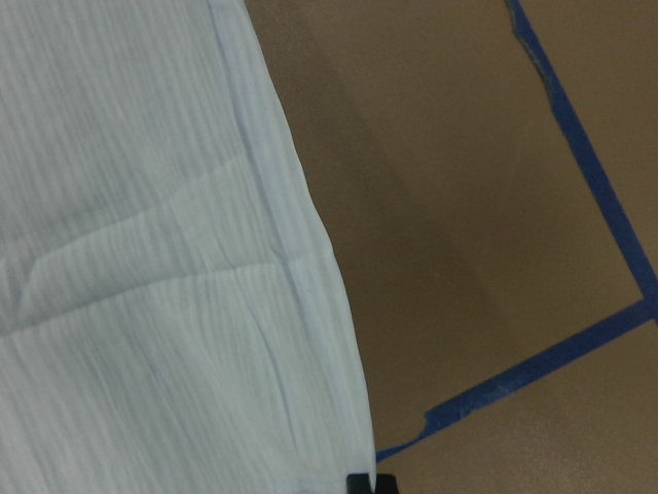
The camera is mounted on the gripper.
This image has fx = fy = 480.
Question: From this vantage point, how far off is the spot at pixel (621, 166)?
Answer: Estimated at 219 mm.

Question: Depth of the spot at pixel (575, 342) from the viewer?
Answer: Roughly 213 mm from the viewpoint.

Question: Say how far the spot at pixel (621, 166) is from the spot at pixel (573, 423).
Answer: 119 mm or so.

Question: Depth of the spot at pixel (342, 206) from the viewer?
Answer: It's roughly 212 mm from the lens.

